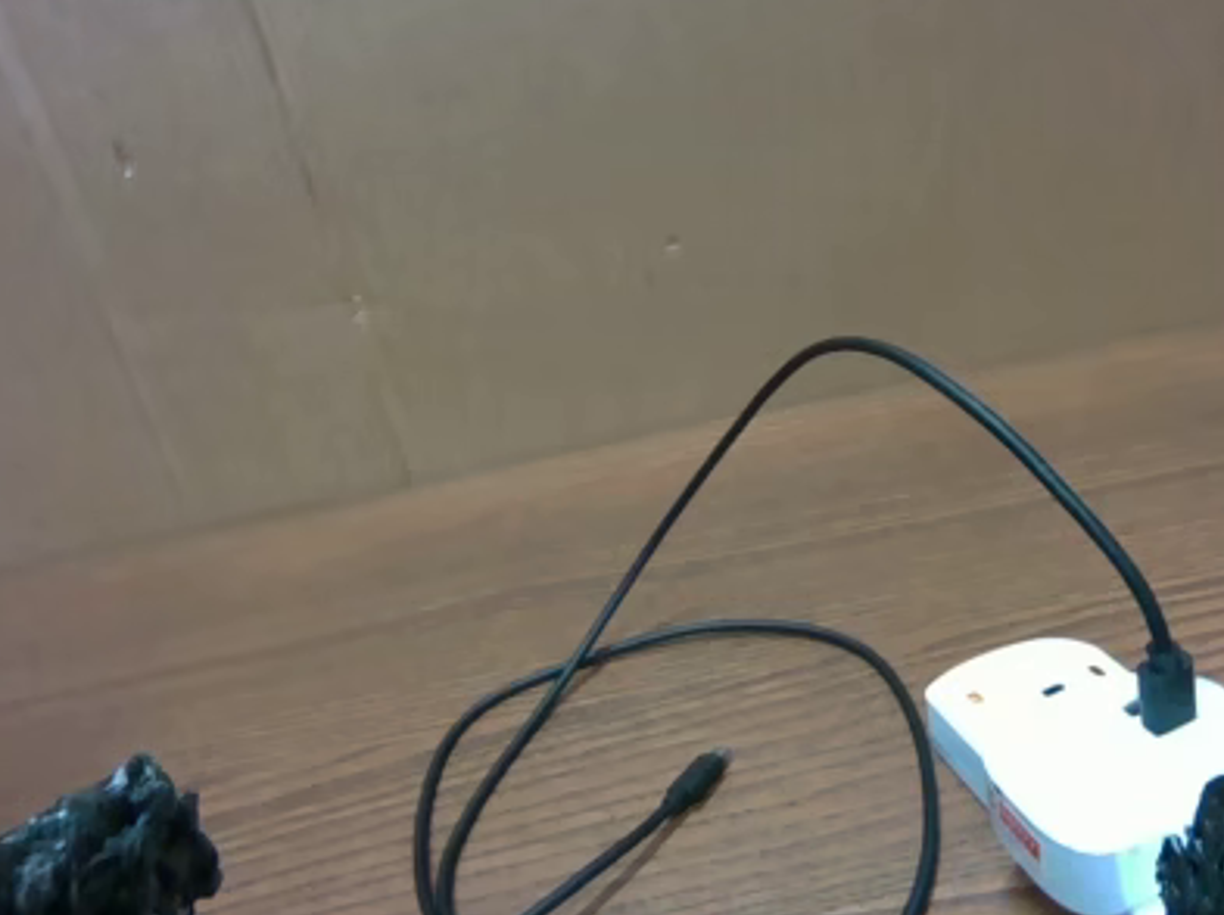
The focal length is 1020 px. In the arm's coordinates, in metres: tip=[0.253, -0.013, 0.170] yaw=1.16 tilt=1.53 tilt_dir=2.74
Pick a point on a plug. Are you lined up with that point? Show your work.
Plug: pixel (1166, 695)
Spot straight below the gripper: below the picture
Error right in the picture ≈ 0.096 m
Error up in the picture ≈ 0.131 m
Picture right, in the arm's axes = (cos(yaw), sin(yaw)) = (cos(1.16), sin(1.16)) = (0.399, 0.917)
Picture up, in the arm's axes = (-sin(yaw), cos(yaw)) = (-0.917, 0.399)
Move = error right × picture right + error up × picture up = 0.096 × (0.399, 0.917) + 0.131 × (-0.917, 0.399) = (-0.082, 0.140) m
Goal = tip + move = (0.253, -0.013) + (-0.082, 0.140) = (0.171, 0.127) m
Length of the move = √((-0.082)² + 0.140²) = 0.162 m
Lined up (within 0.02 m)? 0.162 ≥ 0.02, so no
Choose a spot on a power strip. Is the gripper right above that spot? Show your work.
Power strip: pixel (1085, 770)
Spot straight below the gripper: below the picture
Error right in the picture ≈ 0.073 m
Error up in the picture ≈ 0.126 m
Picture right, in the arm's axes = (cos(yaw), sin(yaw)) = (cos(1.16), sin(1.16)) = (0.399, 0.917)
Picture up, in the arm's axes = (-sin(yaw), cos(yaw)) = (-0.917, 0.399)
Move = error right × picture right + error up × picture up = 0.073 × (0.399, 0.917) + 0.126 × (-0.917, 0.399) = (-0.086, 0.117) m
Goal = tip + move = (0.253, -0.013) + (-0.086, 0.117) = (0.167, 0.104) m
Length of the move = √((-0.086)² + 0.117²) = 0.145 m
Lined up (within 0.02 m)? 0.145 ≥ 0.02, so no
